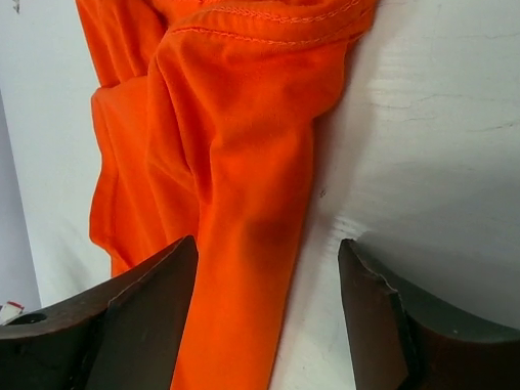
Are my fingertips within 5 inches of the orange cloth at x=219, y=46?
Yes.
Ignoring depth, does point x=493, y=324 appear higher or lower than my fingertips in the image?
Lower.
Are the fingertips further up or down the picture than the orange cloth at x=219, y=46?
Down.
